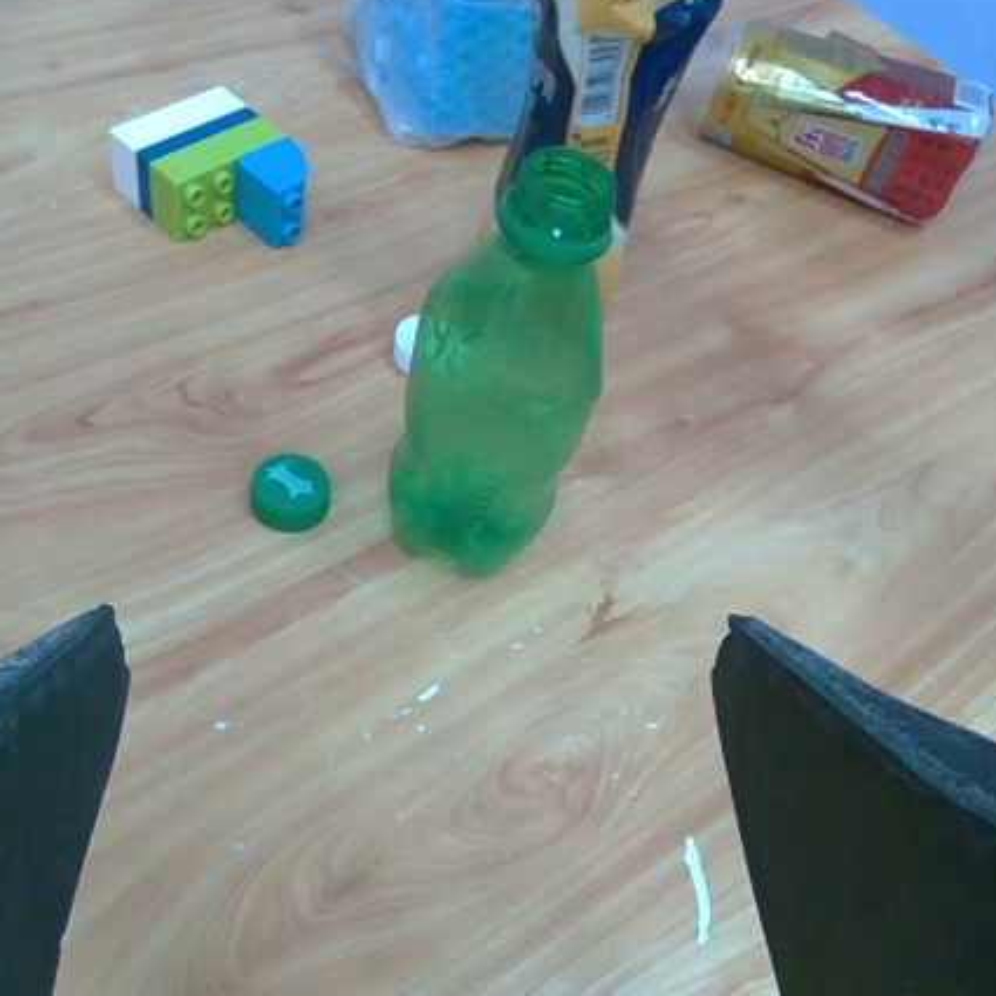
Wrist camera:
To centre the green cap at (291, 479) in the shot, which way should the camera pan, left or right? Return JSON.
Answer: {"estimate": "left"}
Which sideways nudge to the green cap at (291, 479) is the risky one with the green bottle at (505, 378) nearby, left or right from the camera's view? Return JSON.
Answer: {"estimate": "right"}
